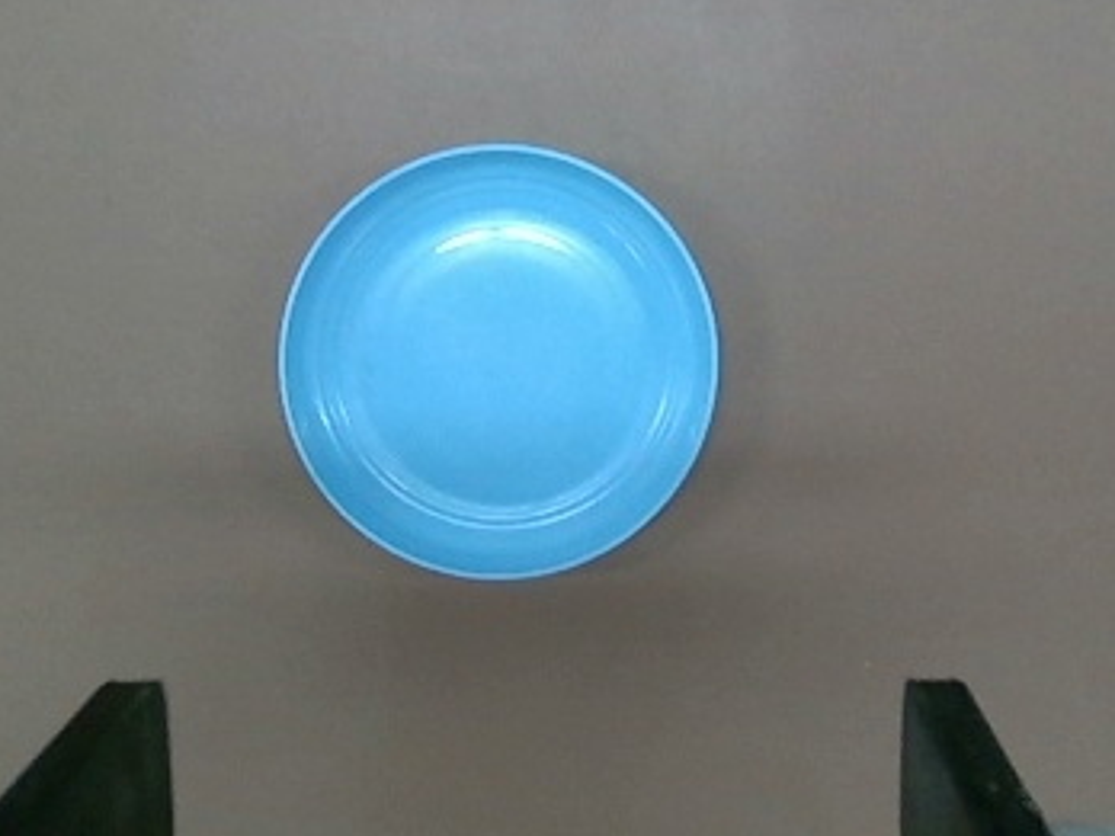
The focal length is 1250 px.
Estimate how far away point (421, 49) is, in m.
0.578
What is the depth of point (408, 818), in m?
0.589
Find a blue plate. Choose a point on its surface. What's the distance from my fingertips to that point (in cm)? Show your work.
Where the fingertips would meet: pixel (540, 704), depth ≈ 16.4 cm
Blue plate: pixel (498, 331), depth ≈ 57.7 cm
Forward = object depth - fingertip depth = 57.7 - 16.4 = 41.3 cm
Right of the fingertips ≈ -4.6 cm
Down from the fingertips ≈ -1.8 cm
Distance = √(forward² + right² + down²) = √(41.3² + (-4.6)² + (-1.8)²) = 41.6 cm
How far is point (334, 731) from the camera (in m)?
0.586
